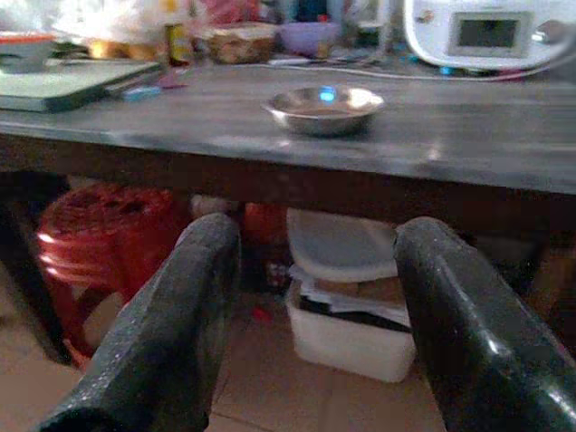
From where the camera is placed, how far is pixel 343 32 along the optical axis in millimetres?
858

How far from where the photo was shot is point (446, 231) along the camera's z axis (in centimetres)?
8.9

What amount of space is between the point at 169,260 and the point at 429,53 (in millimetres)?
681

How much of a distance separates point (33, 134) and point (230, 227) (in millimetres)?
484

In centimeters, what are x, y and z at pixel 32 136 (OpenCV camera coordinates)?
(-32.0, -10.0, 45.9)

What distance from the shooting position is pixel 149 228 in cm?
71.3

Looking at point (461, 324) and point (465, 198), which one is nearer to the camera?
point (461, 324)

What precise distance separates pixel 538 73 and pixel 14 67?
2.919 feet

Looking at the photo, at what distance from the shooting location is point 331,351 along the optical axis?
882 mm

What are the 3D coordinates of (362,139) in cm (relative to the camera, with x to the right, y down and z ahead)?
(7.9, -8.2, 38.8)

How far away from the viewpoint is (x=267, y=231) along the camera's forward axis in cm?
100.4

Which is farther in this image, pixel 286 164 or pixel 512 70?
pixel 512 70

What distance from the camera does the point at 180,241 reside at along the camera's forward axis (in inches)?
3.37

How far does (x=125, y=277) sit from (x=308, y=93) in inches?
19.07

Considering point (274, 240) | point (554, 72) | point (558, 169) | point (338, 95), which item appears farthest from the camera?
point (274, 240)

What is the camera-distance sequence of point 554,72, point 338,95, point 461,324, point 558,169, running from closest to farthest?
1. point 461,324
2. point 558,169
3. point 338,95
4. point 554,72

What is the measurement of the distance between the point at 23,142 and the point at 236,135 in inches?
11.53

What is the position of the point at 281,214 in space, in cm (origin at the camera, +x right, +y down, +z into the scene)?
(-1.7, -0.6, 98.1)

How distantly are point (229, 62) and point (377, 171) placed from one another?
536 millimetres

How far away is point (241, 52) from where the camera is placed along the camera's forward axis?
0.755m

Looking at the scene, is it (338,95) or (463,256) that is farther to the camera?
(338,95)

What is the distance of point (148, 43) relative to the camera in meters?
0.737

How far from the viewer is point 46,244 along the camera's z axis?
0.690 metres
